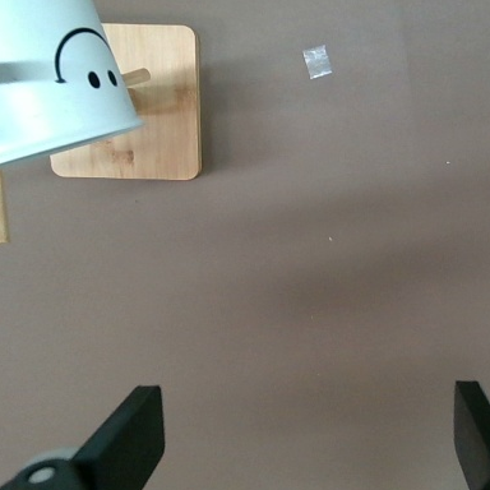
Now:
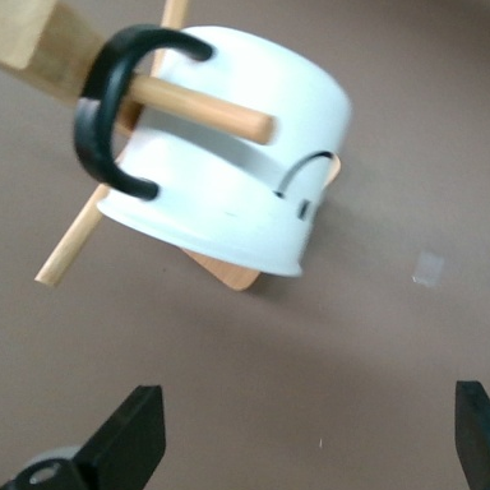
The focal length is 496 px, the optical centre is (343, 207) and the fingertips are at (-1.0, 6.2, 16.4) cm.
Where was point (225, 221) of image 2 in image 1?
[39, 122]
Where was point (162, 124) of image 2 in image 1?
out of view
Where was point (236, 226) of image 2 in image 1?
[50, 120]
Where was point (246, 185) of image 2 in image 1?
[31, 89]
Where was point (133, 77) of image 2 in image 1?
out of view
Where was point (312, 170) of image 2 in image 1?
[72, 49]
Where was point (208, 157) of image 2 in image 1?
out of view
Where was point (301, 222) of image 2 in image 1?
[102, 89]
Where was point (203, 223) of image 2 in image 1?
[30, 132]
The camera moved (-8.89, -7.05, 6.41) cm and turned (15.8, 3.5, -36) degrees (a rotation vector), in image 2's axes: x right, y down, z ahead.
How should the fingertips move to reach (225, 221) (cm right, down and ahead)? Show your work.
Same point in image 1: (39, 122)
Lens distortion: small
Corrected for the turn = (39, 122) rotated by (-15.8, -3.5, 36) degrees = (83, 83)
Shift in x = 83 - 225 = -142 px
Pixels from centre = 83 - 343 = -260 px
Depth = (focal length * move right - pixels from centre * move ahead) / shift = (496 * (-8.89) - (-260) * 6.41) / (-142) = (-4409.44 - (-1666.6)) / (-142) = -2742.84 / (-142) = 19.3 cm
Right of the camera = (x - centre x) * depth / focal length = (225 - 343) * 19.3 / 496 = -4.6 cm
Down from the camera = (y - centre y) * depth / focal length = (221 - 207) * 19.3 / 496 = 0.5 cm
From the fingertips = (right, down, depth) - fingertips = (-4.6, 0.5, 19.3) - (-1.0, 6.2, 16.4) = (-3.6, -5.7, 2.9) cm
If I closed now, would that point be between the fingertips? no
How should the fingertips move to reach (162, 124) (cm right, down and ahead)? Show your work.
Same point in image 1: out of view, so can't triangulate
Estimated depth ≈ 19.1 cm
Right of the camera = (x - centre x) * depth / focal length = (162 - 343) * 19.1 / 496 = -7.0 cm
Down from the camera = (y - centre y) * depth / focal length = (124 - 207) * 19.1 / 496 = -3.2 cm
From the fingertips = (right, down, depth) - fingertips = (-7.0, -3.2, 19.1) - (-1.0, 6.2, 16.4) = (-6.0, -9.4, 2.7) cm
If I closed now, would that point be between the fingertips? no
